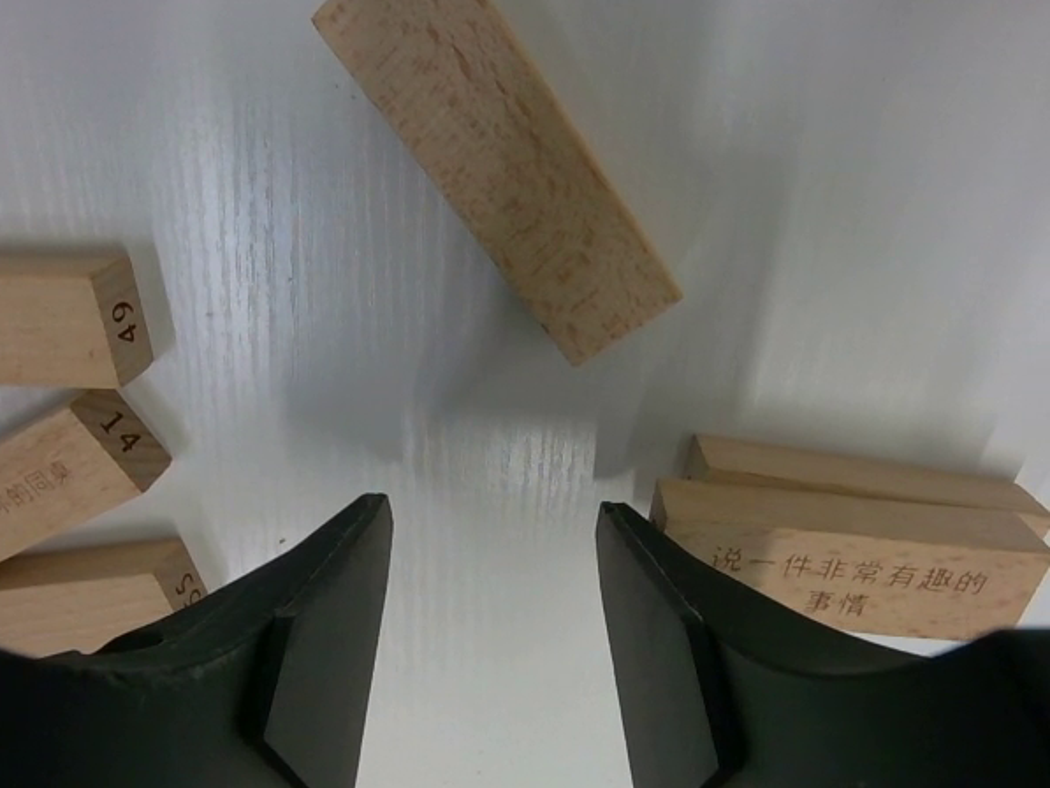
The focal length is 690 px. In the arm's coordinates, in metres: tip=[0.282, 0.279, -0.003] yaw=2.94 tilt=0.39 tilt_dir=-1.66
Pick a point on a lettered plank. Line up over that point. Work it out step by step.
Lettered plank: at (51, 604)
Spot straight below the gripper: (490, 482)
Error right in the picture ≈ -0.110 m
Error up in the picture ≈ -0.032 m
Picture right, in the arm's axes = (cos(yaw), sin(yaw)) = (cos(2.94), sin(2.94)) = (-0.980, 0.200)
Picture up, in the arm's axes = (-sin(yaw), cos(yaw)) = (-0.200, -0.980)
Move = error right × picture right + error up × picture up = -0.110 × (-0.980, 0.200) + (-0.032) × (-0.200, -0.980) = (0.114, 0.009) m
Goal = tip + move = (0.282, 0.279) + (0.114, 0.009) = (0.396, 0.288) m
Distance to move = √(0.114² + 0.009²) = 0.114 m
Already lined up (within 0.02 m)? 0.114 ≥ 0.02, so no
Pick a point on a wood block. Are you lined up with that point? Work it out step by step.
Wood block: at (435, 55)
Spot straight below the gripper: (490, 482)
Error right in the picture ≈ -0.008 m
Error up in the picture ≈ 0.088 m
Picture right, in the arm's axes = (cos(yaw), sin(yaw)) = (cos(2.94), sin(2.94)) = (-0.980, 0.200)
Picture up, in the arm's axes = (-sin(yaw), cos(yaw)) = (-0.200, -0.980)
Move = error right × picture right + error up × picture up = -0.008 × (-0.980, 0.200) + 0.088 × (-0.200, -0.980) = (-0.010, -0.088) m
Goal = tip + move = (0.282, 0.279) + (-0.010, -0.088) = (0.272, 0.191) m
Distance to move = √((-0.010)² + (-0.088)²) = 0.089 m
Lined up (within 0.02 m)? 0.089 ≥ 0.02, so no
